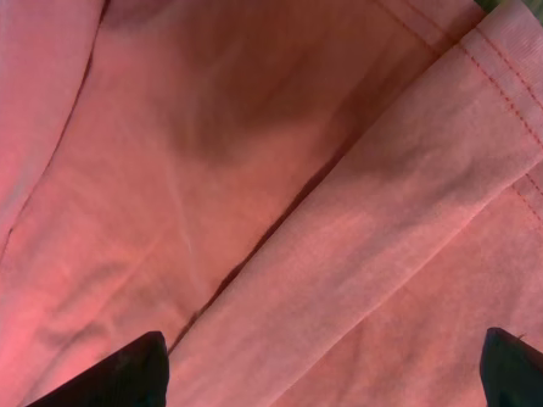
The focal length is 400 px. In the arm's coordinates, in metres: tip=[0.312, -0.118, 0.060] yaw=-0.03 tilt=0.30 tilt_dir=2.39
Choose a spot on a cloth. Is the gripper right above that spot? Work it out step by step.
Cloth: pixel (313, 183)
Spot straight below the gripper: (361, 266)
Gap right in the picture ~ -0.021 m
Gap up in the picture ~ 0.033 m
Picture right, in the arm's axes = (cos(yaw), sin(yaw)) = (cos(-0.03), sin(-0.03)) = (1.000, -0.030)
Picture up, in the arm's axes = (-sin(yaw), cos(yaw)) = (0.030, 1.000)
Move = gap right * picture right + gap up * picture up = -0.021 * (1.000, -0.030) + 0.033 * (0.030, 1.000) = (-0.020, 0.034) m
New position = tip + move = (0.312, -0.118) + (-0.020, 0.034) = (0.292, -0.084) m
Length of the move = sqrt((-0.020)**2 + 0.034**2) = 0.039 m
Lined up (within 0.02 m)? 0.039 >= 0.02, so no
